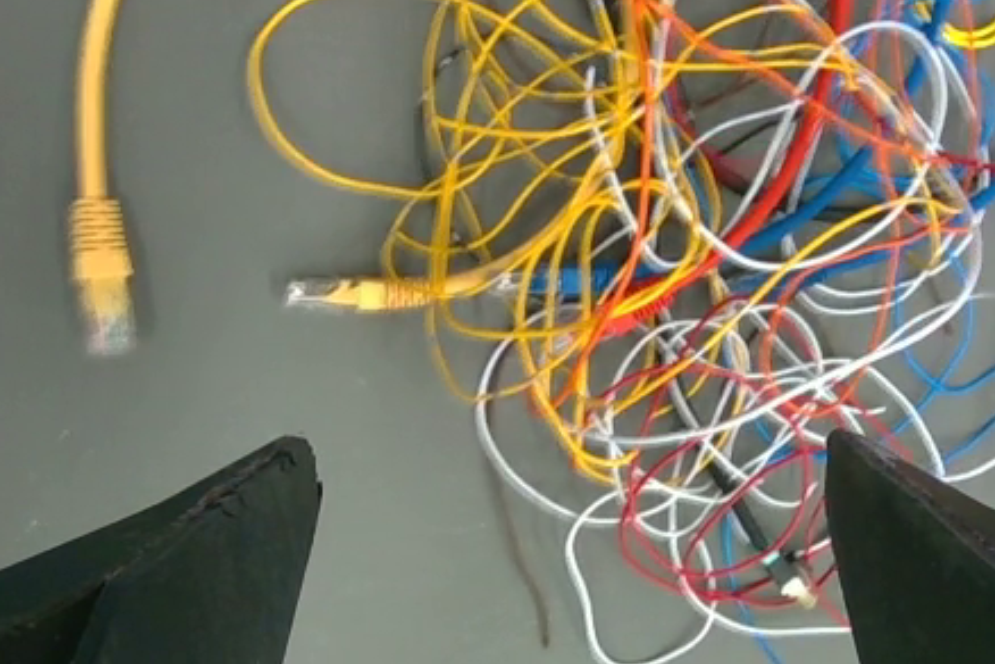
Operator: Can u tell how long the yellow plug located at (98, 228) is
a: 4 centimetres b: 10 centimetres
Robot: a
